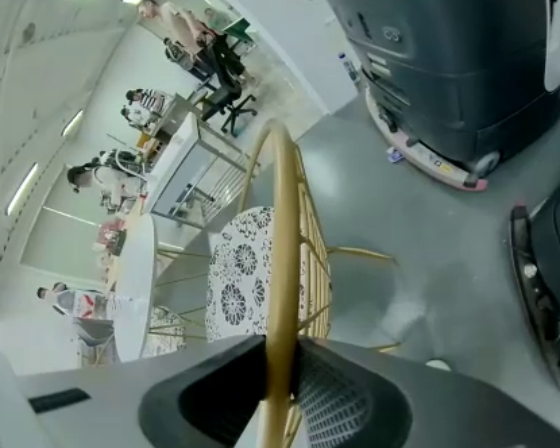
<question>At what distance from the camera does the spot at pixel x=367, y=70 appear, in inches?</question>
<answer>The spot at pixel x=367, y=70 sits about 25.7in away.</answer>
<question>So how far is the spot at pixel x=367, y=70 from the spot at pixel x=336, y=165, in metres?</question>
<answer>roughly 0.470m</answer>
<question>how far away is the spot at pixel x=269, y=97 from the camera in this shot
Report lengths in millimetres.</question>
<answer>I'd estimate 2349mm.</answer>
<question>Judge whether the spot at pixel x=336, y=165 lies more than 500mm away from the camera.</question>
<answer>yep</answer>
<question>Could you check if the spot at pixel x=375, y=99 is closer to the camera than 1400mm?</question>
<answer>yep</answer>
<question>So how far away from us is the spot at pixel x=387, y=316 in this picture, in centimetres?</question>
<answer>65.5cm.</answer>
